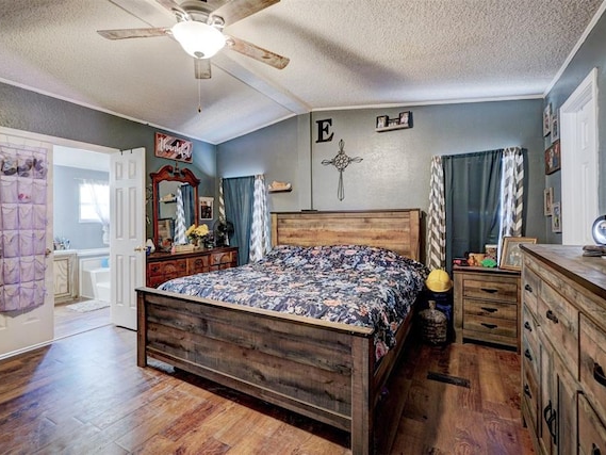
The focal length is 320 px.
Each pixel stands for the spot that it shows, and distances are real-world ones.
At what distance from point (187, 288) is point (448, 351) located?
8.30 feet

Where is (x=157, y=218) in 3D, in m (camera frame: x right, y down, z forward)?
(-1.99, -0.12, 4.30)

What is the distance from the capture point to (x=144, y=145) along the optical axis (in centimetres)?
424

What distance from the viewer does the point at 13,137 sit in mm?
2984

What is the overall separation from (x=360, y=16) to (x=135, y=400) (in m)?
3.13

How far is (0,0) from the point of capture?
1.99 meters

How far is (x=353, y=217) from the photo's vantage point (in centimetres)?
416

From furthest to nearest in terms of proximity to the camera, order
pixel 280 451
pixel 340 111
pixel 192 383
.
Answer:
pixel 340 111
pixel 192 383
pixel 280 451

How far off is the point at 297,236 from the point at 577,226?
2.97m

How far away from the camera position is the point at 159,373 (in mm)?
2665

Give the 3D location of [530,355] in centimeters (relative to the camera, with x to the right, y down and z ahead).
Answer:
(119, 67, 169)

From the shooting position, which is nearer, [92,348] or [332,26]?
[332,26]

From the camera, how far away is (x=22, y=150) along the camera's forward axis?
10.00 ft

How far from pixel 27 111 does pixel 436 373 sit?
14.8ft

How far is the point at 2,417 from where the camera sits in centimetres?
206

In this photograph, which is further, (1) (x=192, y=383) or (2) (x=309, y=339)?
(1) (x=192, y=383)

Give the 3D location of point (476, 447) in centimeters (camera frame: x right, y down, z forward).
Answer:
(97, 123, 181)

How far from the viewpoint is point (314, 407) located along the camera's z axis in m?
1.92

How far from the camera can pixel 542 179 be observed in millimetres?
3440

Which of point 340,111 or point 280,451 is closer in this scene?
point 280,451

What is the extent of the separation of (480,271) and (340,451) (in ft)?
7.54

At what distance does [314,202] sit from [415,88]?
6.26 feet

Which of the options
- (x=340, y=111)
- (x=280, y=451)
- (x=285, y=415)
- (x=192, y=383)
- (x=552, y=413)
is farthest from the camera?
(x=340, y=111)
